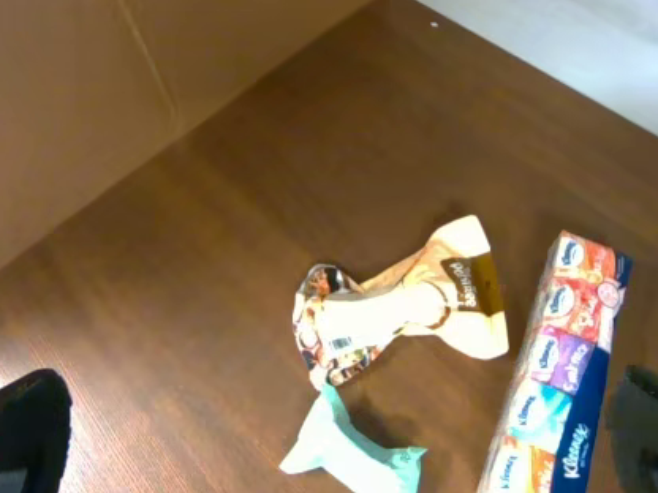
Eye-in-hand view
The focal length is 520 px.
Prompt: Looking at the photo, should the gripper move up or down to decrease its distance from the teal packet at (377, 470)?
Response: down

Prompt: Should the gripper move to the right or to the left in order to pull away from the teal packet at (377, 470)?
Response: left

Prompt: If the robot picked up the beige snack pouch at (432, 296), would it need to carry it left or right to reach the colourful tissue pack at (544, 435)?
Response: right

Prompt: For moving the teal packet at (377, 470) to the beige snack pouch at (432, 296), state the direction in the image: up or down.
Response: up

